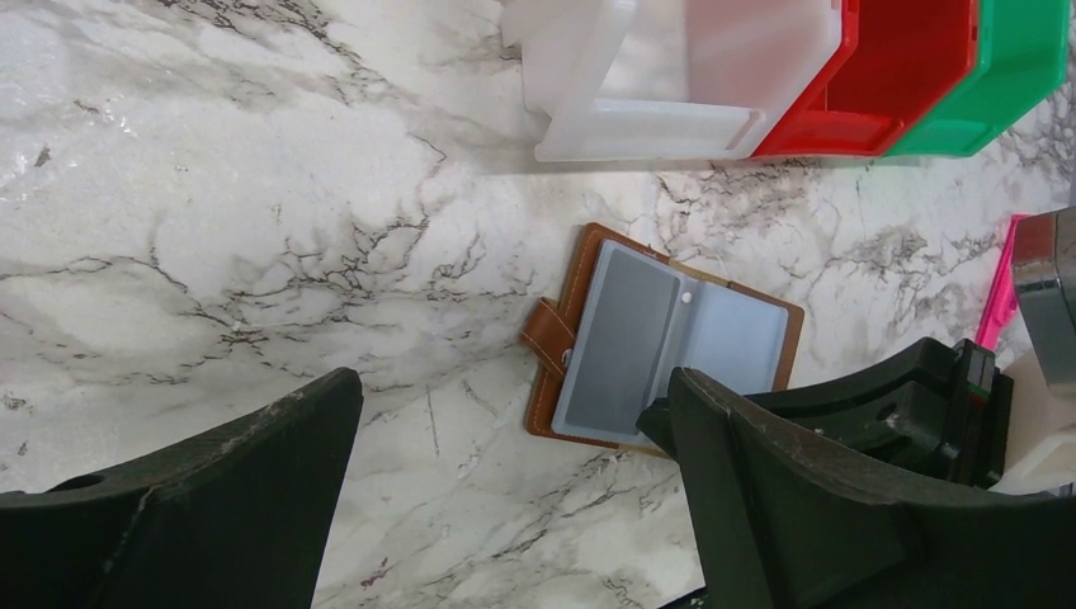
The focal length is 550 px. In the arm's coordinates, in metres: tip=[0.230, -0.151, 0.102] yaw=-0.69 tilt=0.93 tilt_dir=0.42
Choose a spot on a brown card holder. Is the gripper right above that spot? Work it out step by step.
Brown card holder: at (551, 326)
Where the gripper would land: (409, 342)
Offset right in the image ≈ 0.063 m
Offset up in the image ≈ 0.004 m
Image right, in the arm's axes = (cos(yaw), sin(yaw)) = (cos(-0.69), sin(-0.69)) = (0.771, -0.637)
Image up, in the arm's axes = (-sin(yaw), cos(yaw)) = (0.637, 0.771)
Move = offset right × image right + offset up × image up = 0.063 × (0.771, -0.637) + 0.004 × (0.637, 0.771) = (0.051, -0.037) m
New position = tip + move = (0.230, -0.151) + (0.051, -0.037) = (0.281, -0.188) m
Length of the move = √(0.051² + (-0.037)²) = 0.063 m
Lined up (within 0.02 m)? 0.063 ≥ 0.02, so no
